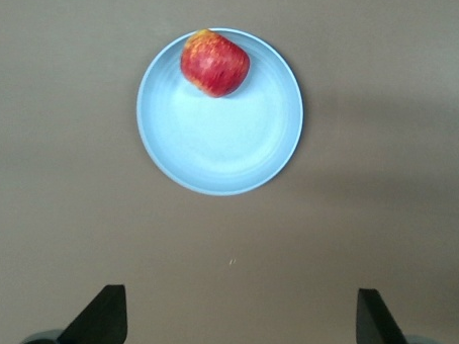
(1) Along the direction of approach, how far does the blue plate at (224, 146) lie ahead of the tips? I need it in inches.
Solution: Close to 13.1 in.
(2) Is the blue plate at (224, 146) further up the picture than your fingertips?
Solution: Yes.
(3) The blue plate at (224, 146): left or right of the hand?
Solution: For the blue plate at (224, 146), it's left.
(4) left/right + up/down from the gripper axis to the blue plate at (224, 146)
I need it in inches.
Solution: Shift 1.7 in to the left and 2.1 in up.
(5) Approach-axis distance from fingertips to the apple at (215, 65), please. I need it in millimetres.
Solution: Close to 259 mm.
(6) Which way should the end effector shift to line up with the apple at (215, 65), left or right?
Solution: The apple at (215, 65)? left.
